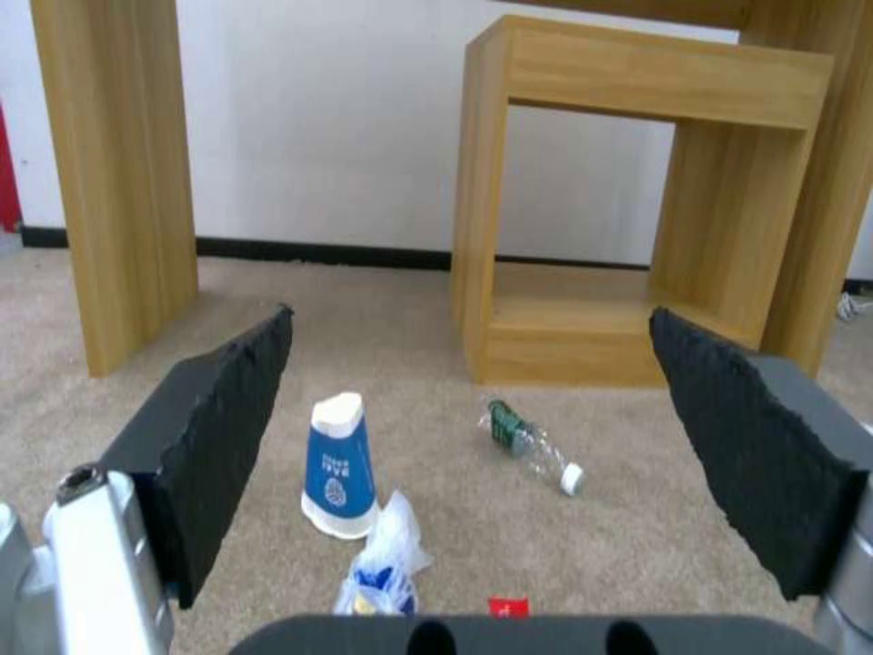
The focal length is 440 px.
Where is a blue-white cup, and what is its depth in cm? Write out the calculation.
Location: (338, 468)
Opposite edges: (305, 472), (370, 462)
Apparent size = sqrt((370 - 305)^2 + (472 - 462)^2) = 66 px
Physical size ≈ 8.1 cm
Distance from the camera = focal length * physical size / apparent size = 440 * 8.1 / 66 = 54.0 cm
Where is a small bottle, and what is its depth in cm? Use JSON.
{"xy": [532, 448], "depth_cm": 63.7}
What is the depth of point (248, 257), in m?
1.354
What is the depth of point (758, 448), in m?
0.087
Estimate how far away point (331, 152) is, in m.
1.324
